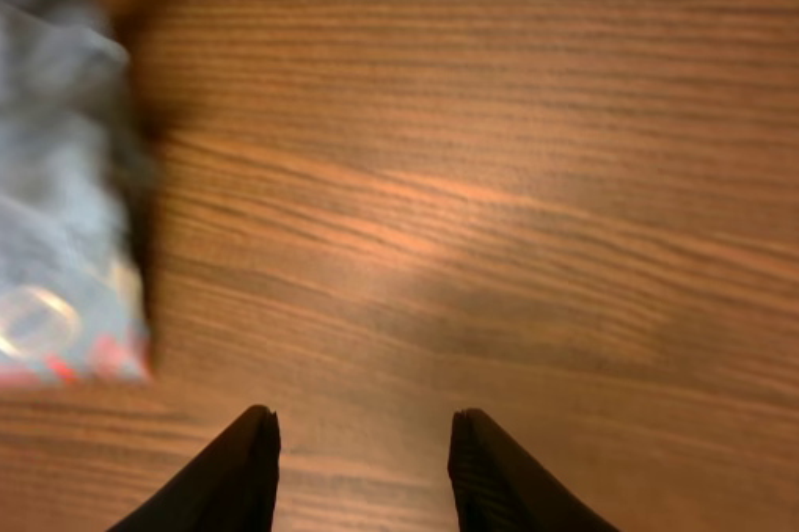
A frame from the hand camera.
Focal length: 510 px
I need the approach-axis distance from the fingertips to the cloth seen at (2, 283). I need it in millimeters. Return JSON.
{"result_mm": 177}
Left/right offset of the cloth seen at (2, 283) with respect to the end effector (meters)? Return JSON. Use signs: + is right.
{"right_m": -0.204}
